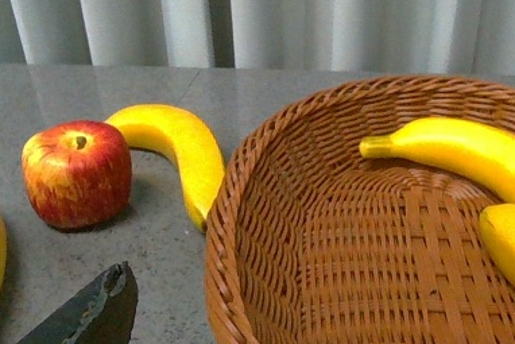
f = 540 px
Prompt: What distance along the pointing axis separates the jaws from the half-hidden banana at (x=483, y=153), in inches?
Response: 9.6 inches.

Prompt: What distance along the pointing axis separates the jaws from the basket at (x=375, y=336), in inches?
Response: 4.5 inches.

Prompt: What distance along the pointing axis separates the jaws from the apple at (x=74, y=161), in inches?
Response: 8.5 inches.

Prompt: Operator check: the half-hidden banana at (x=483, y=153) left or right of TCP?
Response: Right.

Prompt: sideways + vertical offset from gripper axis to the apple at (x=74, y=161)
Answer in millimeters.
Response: Left by 148 millimeters, down by 105 millimeters.

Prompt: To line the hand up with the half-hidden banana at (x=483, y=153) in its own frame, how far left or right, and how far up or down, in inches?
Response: Right by 4.8 inches, down by 4.5 inches.

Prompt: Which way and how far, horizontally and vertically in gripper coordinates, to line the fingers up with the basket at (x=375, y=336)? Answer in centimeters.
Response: Right by 3.3 centimeters, down by 14.8 centimeters.

